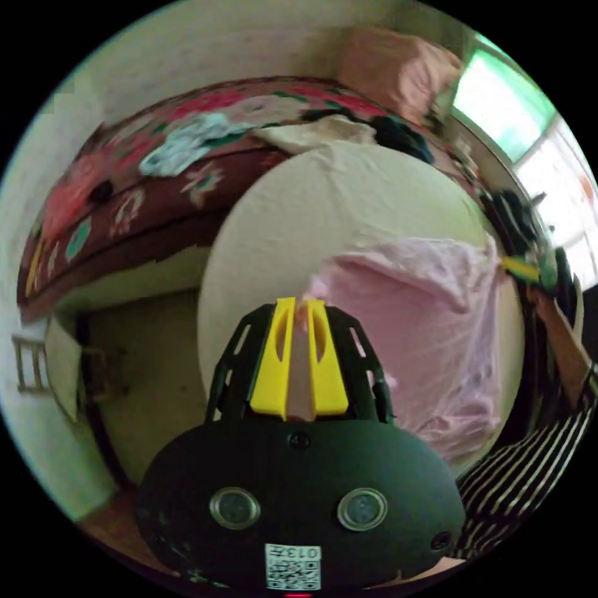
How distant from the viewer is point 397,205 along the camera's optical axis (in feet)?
1.156

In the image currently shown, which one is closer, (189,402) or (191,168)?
(191,168)

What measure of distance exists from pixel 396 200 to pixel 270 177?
0.978 ft

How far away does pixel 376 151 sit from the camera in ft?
1.352

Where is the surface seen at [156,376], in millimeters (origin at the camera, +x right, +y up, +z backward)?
(-892, -476, -840)

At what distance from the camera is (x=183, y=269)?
24.01 inches

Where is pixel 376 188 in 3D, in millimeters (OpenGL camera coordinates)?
(184, 265, -359)

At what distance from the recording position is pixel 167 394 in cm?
82.4

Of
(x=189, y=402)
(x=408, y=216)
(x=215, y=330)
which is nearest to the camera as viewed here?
(x=215, y=330)

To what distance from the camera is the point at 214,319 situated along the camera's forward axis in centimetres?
24.7

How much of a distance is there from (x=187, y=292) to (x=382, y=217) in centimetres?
106.7

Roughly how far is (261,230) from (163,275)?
58.0 cm

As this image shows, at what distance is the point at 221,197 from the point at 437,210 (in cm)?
57.9

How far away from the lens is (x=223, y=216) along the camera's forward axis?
1.329 ft

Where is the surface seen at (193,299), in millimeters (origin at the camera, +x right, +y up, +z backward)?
(-635, 1, -964)

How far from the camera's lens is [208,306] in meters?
0.250

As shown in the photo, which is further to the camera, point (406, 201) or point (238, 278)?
point (406, 201)

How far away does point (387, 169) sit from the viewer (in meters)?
0.390

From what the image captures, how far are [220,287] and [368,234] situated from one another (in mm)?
280

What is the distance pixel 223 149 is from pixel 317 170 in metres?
0.343

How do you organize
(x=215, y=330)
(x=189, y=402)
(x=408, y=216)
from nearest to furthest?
1. (x=215, y=330)
2. (x=408, y=216)
3. (x=189, y=402)

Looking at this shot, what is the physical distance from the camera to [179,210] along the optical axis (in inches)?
14.33

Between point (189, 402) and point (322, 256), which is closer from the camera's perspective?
point (322, 256)
